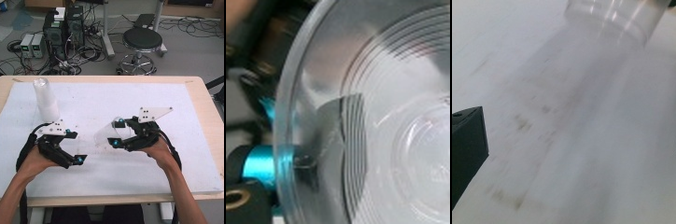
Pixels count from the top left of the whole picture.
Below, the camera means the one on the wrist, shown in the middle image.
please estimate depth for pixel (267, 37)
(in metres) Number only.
0.216
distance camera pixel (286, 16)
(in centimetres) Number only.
22.2
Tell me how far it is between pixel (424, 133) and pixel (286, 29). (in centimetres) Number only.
12.4
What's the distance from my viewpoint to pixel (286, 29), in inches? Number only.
8.6
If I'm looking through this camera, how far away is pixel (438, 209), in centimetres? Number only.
10.7
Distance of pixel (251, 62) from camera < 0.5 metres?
yep
